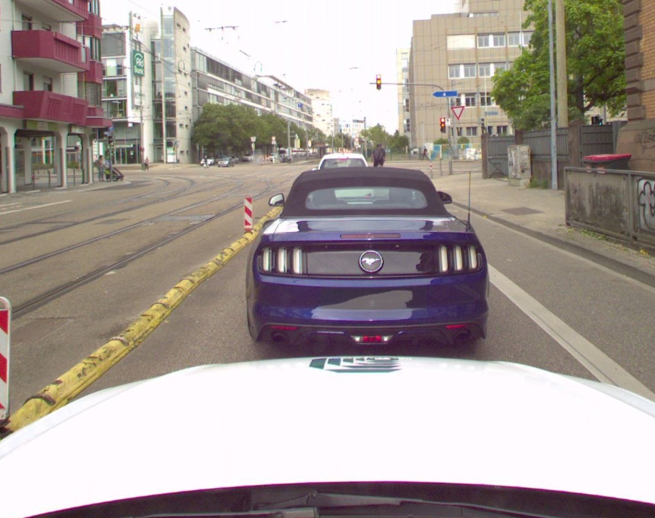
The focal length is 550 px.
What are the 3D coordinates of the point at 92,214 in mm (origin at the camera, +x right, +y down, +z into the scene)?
(-6358, -1269, 15088)

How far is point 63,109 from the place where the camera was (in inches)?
1055

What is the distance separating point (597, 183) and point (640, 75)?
489 centimetres

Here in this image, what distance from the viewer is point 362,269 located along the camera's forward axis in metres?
3.59

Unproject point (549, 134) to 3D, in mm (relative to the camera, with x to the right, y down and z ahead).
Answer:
(6829, -3772, 16117)

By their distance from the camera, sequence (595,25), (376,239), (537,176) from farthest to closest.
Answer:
(595,25) > (537,176) > (376,239)

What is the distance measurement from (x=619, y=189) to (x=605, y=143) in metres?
7.59

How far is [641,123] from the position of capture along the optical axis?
11.3 meters

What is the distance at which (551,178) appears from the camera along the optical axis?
1600 centimetres

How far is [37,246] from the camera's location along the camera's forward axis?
10.00 m

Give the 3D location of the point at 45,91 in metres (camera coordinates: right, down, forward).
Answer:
(-13.04, -7.68, 24.67)

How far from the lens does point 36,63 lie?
2591cm

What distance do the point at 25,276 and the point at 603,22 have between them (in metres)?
24.1

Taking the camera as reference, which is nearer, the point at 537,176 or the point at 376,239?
the point at 376,239

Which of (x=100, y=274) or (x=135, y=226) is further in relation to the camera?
(x=135, y=226)

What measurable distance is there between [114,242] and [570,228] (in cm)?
790

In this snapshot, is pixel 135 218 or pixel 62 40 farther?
pixel 62 40

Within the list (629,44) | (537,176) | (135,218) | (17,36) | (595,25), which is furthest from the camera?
(17,36)

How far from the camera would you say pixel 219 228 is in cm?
1122

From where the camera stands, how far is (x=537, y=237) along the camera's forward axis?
31.1 ft

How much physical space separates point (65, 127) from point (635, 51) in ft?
93.3

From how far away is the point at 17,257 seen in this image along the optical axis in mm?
8921

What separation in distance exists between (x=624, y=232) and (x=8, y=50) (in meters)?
26.6
